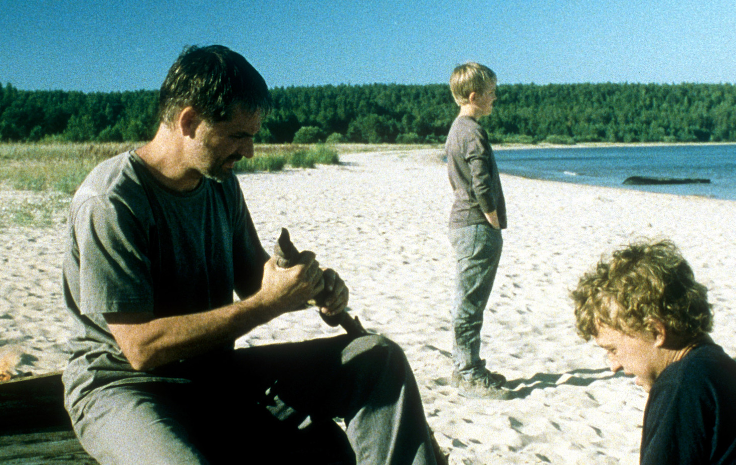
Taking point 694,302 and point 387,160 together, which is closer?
point 694,302

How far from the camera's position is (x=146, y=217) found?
1983mm

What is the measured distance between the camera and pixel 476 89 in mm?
3970

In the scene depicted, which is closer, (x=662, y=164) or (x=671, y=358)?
(x=671, y=358)

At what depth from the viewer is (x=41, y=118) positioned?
59348 millimetres

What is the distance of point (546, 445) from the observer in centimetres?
344

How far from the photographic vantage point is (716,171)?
42104mm

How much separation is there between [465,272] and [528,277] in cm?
352

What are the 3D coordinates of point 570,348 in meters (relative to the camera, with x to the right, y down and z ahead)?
(1.57, 0.89, 5.01)

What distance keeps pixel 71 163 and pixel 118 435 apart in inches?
845

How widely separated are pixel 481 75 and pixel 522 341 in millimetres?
2293

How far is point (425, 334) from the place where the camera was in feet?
17.7

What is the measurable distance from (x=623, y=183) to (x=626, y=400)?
92.8 ft

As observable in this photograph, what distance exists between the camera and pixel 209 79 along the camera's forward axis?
82.3 inches

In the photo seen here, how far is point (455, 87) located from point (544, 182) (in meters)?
22.2

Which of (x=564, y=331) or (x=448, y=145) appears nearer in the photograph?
(x=448, y=145)

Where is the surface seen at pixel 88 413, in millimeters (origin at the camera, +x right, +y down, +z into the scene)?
(-820, 532, 1896)

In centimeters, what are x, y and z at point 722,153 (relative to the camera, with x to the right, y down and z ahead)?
(4325, -968, 7937)

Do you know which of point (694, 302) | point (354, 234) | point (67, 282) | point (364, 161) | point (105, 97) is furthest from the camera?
point (105, 97)

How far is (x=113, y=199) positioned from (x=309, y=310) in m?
4.33

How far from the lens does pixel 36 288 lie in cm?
664

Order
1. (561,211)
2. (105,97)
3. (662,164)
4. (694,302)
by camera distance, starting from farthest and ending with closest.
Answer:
(105,97), (662,164), (561,211), (694,302)

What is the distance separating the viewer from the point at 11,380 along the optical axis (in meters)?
2.28
